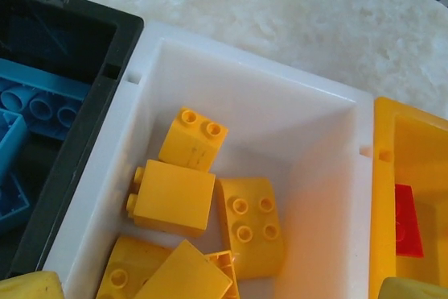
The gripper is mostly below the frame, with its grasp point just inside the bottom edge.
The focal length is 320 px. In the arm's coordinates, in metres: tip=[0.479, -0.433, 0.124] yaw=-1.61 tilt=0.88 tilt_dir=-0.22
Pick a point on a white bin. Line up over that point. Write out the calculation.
White bin: at (312, 140)
Where the gripper would land: (193, 298)
Gap right in the image ≈ 0.068 m
Gap up in the image ≈ 0.090 m
Image right, in the arm's axes = (cos(yaw), sin(yaw)) = (cos(-1.61), sin(-1.61)) = (-0.039, -0.999)
Image up, in the arm's axes = (-sin(yaw), cos(yaw)) = (0.999, -0.039)
Move = gap right · image right + gap up · image up = 0.068 · (-0.039, -0.999) + 0.090 · (0.999, -0.039) = (0.087, -0.071) m
Target = tip + move = (0.479, -0.433) + (0.087, -0.071) = (0.566, -0.504) m
Distance to move = √(0.087² + (-0.071)²) = 0.112 m
Lined up already (within 0.02 m)? 0.112 ≥ 0.02, so no
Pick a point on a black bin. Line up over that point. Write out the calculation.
Black bin: at (87, 132)
Where the gripper would land: (193, 298)
Gap right in the image ≈ -0.049 m
Gap up in the image ≈ 0.058 m
Image right, in the arm's axes = (cos(yaw), sin(yaw)) = (cos(-1.61), sin(-1.61)) = (-0.039, -0.999)
Image up, in the arm's axes = (-sin(yaw), cos(yaw)) = (0.999, -0.039)
Move = gap right · image right + gap up · image up = -0.049 · (-0.039, -0.999) + 0.058 · (0.999, -0.039) = (0.060, 0.047) m
Target = tip + move = (0.479, -0.433) + (0.060, 0.047) = (0.539, -0.386) m
Distance to move = √(0.060² + 0.047²) = 0.076 m
Lined up already (within 0.02 m)? 0.076 ≥ 0.02, so no
